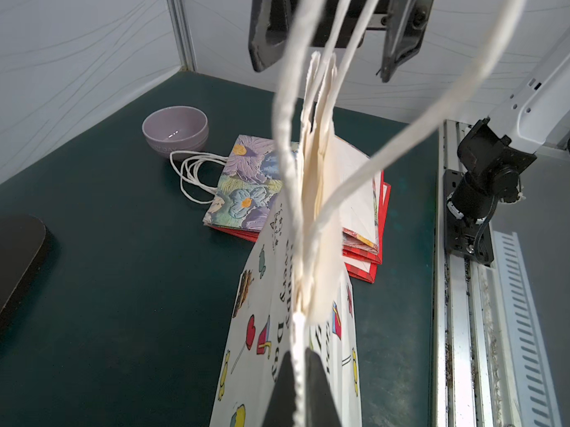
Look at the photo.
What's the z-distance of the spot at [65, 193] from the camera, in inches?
About 19.2 in.

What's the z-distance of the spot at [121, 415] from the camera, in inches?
About 11.6 in.

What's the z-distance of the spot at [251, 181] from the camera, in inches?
About 18.6 in.

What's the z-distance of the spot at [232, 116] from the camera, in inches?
About 25.9 in.

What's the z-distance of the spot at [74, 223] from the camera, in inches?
About 17.7 in.

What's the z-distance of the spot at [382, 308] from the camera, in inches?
About 14.5 in.

